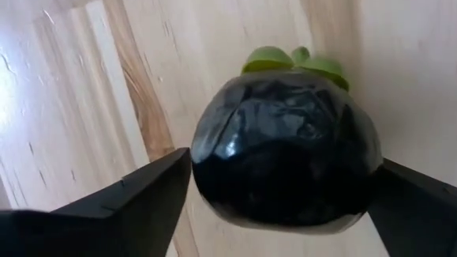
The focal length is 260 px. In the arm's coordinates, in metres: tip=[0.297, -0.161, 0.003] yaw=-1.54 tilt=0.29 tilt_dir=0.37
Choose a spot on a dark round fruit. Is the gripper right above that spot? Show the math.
Dark round fruit: at (286, 156)
Going straight down, the gripper lands at: (277, 161)
Gap right in the image ≈ 0.003 m
Gap up in the image ≈ 0.011 m
Image right, in the arm's axes = (cos(yaw), sin(yaw)) = (cos(-1.54), sin(-1.54)) = (0.031, -1.000)
Image up, in the arm's axes = (-sin(yaw), cos(yaw)) = (1.000, 0.031)
Move = gap right × image right + gap up × image up = 0.003 × (0.031, -1.000) + 0.011 × (1.000, 0.031) = (0.011, -0.003) m
Goal = tip + move = (0.297, -0.161) + (0.011, -0.003) = (0.308, -0.164) m
Length of the move = √(0.011² + (-0.003)²) = 0.011 m
Lined up (within 0.02 m)? 0.011 < 0.02, so yes
